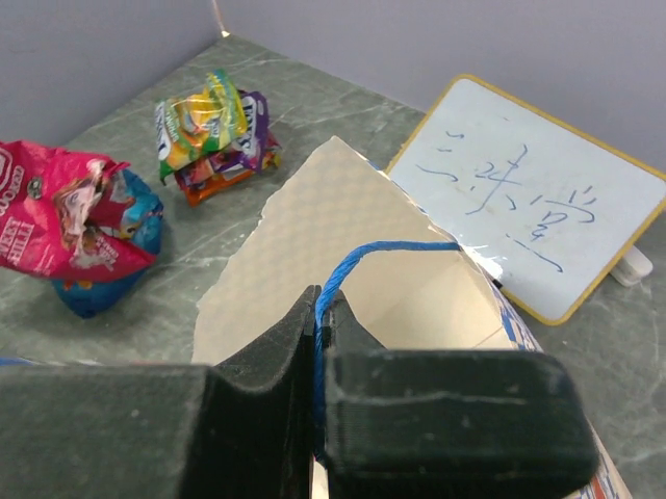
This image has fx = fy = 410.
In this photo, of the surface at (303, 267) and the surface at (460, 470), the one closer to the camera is the surface at (460, 470).
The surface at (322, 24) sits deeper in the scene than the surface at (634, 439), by 30.1 cm.
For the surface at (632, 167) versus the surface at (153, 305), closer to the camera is the surface at (632, 167).
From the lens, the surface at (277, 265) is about 29.3 cm away.
